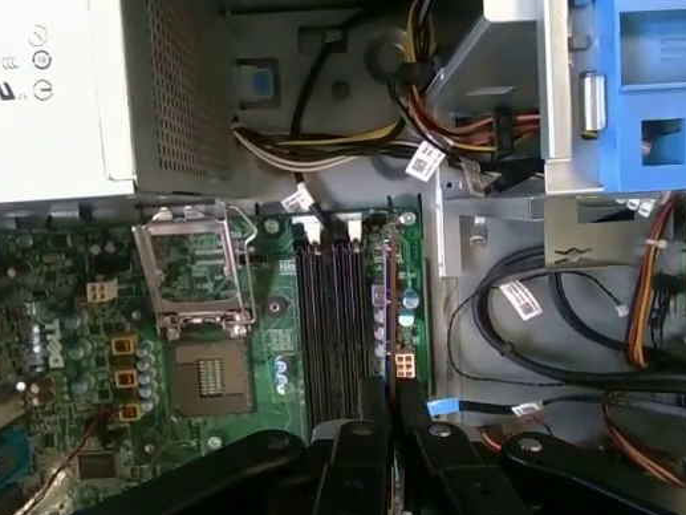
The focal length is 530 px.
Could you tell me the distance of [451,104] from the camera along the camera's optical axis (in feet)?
0.774

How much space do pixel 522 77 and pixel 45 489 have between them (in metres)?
0.319

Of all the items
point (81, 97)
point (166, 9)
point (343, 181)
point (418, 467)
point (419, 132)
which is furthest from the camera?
point (343, 181)

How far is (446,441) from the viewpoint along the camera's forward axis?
4.44 inches

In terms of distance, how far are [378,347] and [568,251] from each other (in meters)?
0.105

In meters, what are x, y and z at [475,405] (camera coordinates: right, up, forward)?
(0.070, -0.078, 0.275)

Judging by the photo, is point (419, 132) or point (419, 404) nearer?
point (419, 404)

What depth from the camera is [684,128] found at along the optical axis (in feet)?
0.399

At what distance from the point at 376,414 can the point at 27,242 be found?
0.766ft

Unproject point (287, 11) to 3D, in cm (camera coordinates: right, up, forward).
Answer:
(-2.9, 13.1, 27.6)

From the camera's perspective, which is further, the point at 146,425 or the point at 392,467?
the point at 146,425

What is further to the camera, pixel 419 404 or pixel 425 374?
pixel 425 374

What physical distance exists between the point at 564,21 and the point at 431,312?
0.189 m

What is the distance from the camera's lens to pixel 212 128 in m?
0.219

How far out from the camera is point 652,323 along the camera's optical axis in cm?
29.0

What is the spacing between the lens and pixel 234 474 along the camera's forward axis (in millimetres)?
97

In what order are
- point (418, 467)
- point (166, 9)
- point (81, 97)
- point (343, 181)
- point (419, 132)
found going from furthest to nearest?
point (343, 181)
point (419, 132)
point (166, 9)
point (81, 97)
point (418, 467)

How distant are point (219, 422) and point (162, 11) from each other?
8.27 inches

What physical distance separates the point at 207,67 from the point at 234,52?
0.060m

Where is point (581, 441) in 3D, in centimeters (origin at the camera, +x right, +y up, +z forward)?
(13.7, -10.5, 29.6)

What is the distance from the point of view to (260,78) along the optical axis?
279mm

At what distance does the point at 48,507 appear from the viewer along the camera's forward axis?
294 mm

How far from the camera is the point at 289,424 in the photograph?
0.288 meters
